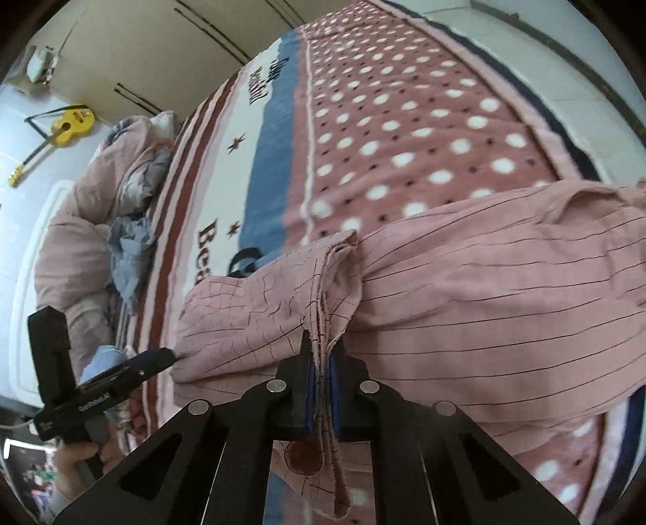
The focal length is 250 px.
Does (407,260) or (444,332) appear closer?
(444,332)

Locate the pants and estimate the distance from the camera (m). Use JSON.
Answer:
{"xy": [464, 307], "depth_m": 0.128}

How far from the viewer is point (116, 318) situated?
666 mm

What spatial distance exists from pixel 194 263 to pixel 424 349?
0.359 meters

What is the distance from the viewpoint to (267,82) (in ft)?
1.546

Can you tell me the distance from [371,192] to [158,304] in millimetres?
440

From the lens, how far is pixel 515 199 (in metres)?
0.128

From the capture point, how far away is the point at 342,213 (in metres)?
0.231

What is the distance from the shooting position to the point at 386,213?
0.204 m

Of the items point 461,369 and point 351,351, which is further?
point 351,351

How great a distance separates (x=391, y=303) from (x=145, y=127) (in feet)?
3.376

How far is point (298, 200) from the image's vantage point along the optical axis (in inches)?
10.73

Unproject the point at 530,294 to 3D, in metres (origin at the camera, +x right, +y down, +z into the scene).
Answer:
(0.123, 0.011, 0.104)

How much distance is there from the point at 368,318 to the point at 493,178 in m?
0.154

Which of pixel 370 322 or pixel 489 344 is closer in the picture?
pixel 489 344

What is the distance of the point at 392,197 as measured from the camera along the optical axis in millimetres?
205

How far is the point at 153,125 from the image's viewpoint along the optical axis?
69.1cm

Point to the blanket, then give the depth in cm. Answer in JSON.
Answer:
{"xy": [404, 121], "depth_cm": 22.0}

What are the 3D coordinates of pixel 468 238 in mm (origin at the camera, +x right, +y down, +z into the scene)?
(101, -24, 144)
